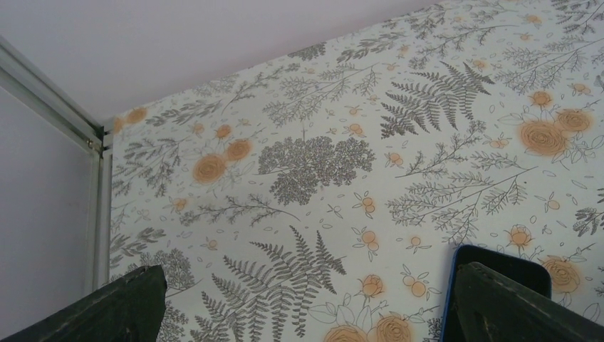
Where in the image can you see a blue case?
(491,261)

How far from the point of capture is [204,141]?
388mm

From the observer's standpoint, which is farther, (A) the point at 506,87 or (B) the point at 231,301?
(A) the point at 506,87

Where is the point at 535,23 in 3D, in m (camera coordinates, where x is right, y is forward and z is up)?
(0.309, 0.407, 0.196)

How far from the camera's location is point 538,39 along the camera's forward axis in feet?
1.280

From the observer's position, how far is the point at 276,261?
29.4 centimetres

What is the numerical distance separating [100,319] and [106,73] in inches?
17.03

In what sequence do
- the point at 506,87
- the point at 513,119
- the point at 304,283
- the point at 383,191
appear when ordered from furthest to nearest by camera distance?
the point at 506,87, the point at 513,119, the point at 383,191, the point at 304,283

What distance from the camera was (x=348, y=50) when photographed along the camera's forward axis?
1.430 ft

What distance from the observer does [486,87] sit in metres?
0.363

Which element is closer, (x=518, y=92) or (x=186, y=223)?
(x=186, y=223)

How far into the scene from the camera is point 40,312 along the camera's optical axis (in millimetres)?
291

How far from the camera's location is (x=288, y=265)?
29.0cm

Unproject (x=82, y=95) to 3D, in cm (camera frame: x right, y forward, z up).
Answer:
(-30.3, 41.9, 10.3)

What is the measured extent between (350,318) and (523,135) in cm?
26.1

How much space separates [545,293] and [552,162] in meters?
0.137

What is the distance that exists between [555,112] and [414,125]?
0.149 meters

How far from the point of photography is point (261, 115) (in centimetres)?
39.6
